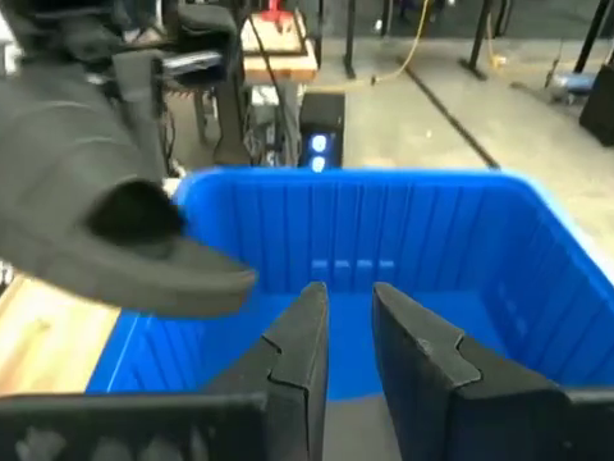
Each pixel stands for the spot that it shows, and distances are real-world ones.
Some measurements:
Between point column 612, row 188 and point column 468, row 236, the distance is 2714 mm.
Point column 403, row 418 appears at a camera distance of 82 mm.
The distance from the camera to point column 514, row 59 minus the distance to point column 97, row 336 comes out to 4352 mm.
Point column 537, row 165 sits 2836 mm from the camera.
Between point column 612, row 188 and point column 287, row 266, the nearer to the camera turns out to be point column 287, row 266.
Point column 468, row 236 sits 556 mm from the camera.
